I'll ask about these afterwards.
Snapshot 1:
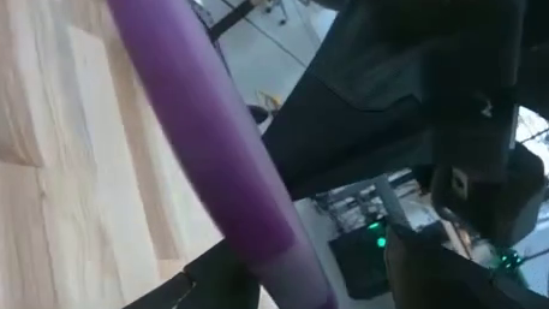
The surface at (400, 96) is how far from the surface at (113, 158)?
about 0.338 m
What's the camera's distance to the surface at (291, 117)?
about 0.114 m
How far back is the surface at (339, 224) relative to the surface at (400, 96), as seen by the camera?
about 3.215 m
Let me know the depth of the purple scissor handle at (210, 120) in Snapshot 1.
about 0.061 m
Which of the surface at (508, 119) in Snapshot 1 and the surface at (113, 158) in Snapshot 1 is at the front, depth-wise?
the surface at (508, 119) in Snapshot 1
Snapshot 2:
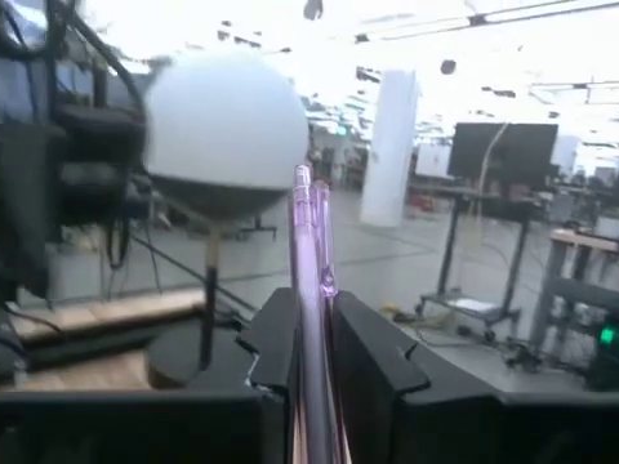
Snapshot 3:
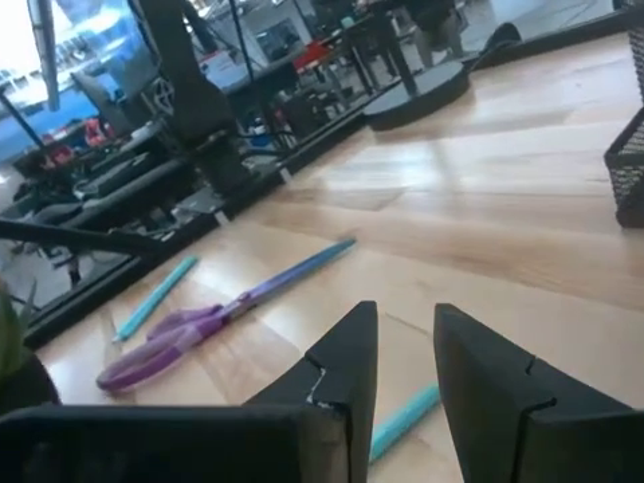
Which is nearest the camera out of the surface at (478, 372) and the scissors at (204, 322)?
the surface at (478, 372)
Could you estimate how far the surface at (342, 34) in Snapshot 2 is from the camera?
about 4.462 m
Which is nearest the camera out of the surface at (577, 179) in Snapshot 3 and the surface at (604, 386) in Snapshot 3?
the surface at (604, 386) in Snapshot 3
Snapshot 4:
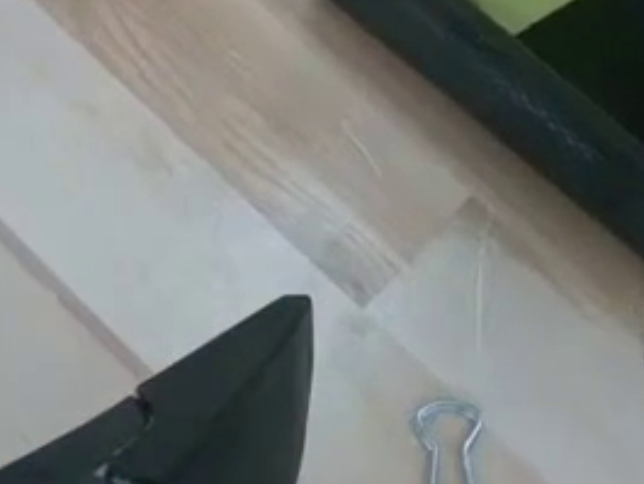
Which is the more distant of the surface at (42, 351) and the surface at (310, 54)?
the surface at (310, 54)
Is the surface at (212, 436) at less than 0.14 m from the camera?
yes
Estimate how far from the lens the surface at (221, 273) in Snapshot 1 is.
about 0.073 m
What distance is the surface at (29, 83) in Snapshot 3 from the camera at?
about 3.861 m
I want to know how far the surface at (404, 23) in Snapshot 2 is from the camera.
about 4.272 m
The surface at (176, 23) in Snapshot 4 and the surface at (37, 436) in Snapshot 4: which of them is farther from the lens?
the surface at (176, 23) in Snapshot 4
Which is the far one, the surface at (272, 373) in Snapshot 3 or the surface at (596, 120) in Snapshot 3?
the surface at (596, 120) in Snapshot 3
